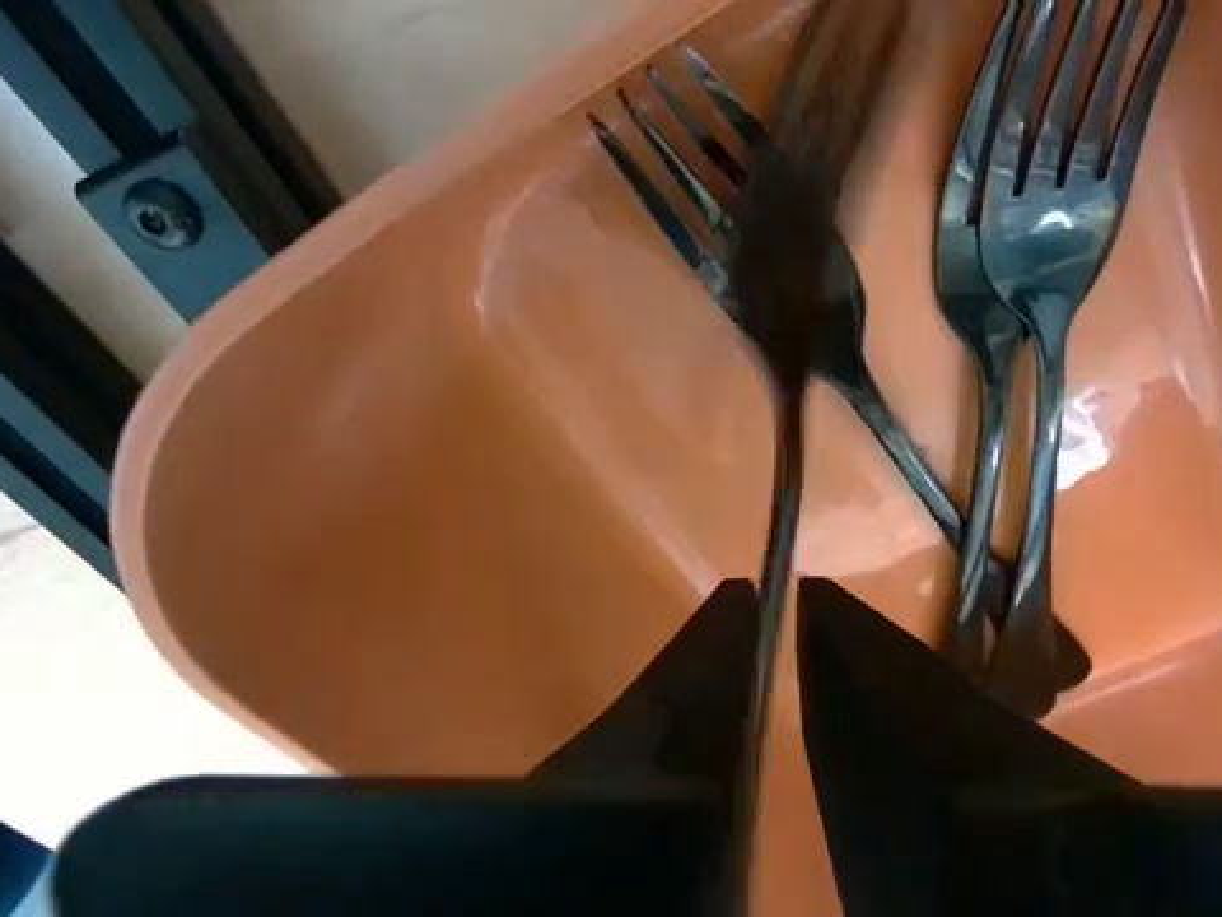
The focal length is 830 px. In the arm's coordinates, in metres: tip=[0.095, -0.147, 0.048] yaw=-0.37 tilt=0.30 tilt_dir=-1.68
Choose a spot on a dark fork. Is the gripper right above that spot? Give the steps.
Dark fork: pixel (770, 332)
Spot straight below the gripper: (724, 377)
Gap right in the picture ~ 0.008 m
Gap up in the picture ~ 0.010 m
Picture right, in the arm's axes = (cos(yaw), sin(yaw)) = (cos(-0.37), sin(-0.37)) = (0.932, -0.362)
Picture up, in the arm's axes = (-sin(yaw), cos(yaw)) = (0.362, 0.932)
Move = gap right * picture right + gap up * picture up = 0.008 * (0.932, -0.362) + 0.010 * (0.362, 0.932) = (0.011, 0.006) m
New position = tip + move = (0.095, -0.147) + (0.011, 0.006) = (0.106, -0.141) m
Length of the move = sqrt(0.011**2 + 0.006**2) = 0.013 m
Lined up (within 0.02 m)? 0.013 < 0.02, so yes
